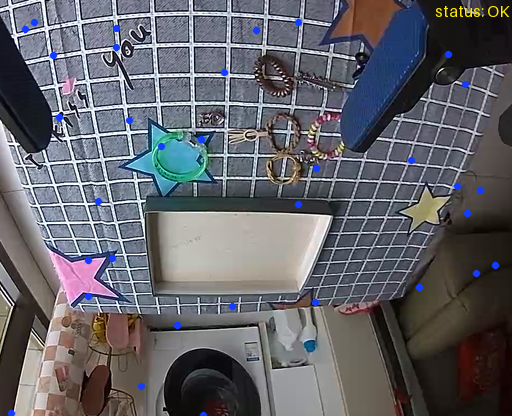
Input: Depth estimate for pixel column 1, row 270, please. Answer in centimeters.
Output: 103 cm
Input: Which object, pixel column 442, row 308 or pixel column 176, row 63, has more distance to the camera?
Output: pixel column 442, row 308
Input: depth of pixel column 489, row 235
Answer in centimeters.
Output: 140 cm
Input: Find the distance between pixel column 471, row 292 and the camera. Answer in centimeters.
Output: 114 cm
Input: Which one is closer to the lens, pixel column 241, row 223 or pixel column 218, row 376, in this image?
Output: pixel column 241, row 223
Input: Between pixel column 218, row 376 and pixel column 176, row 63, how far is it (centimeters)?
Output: 144 cm
